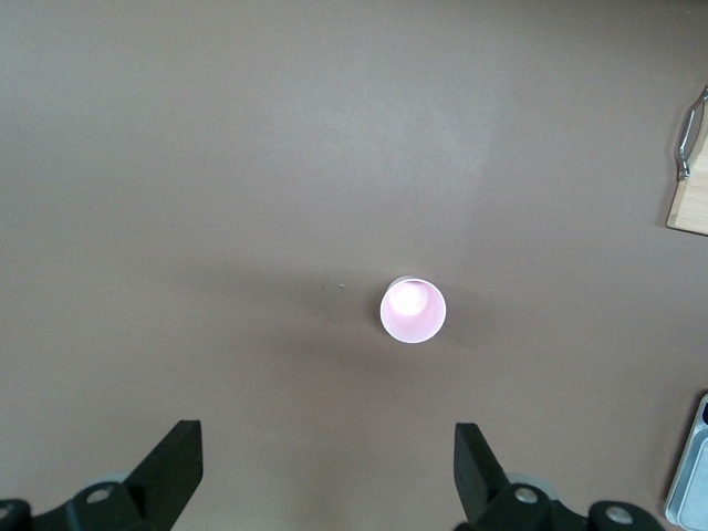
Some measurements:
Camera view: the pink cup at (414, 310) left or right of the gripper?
right

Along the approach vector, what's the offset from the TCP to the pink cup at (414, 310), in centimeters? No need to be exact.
42 centimeters

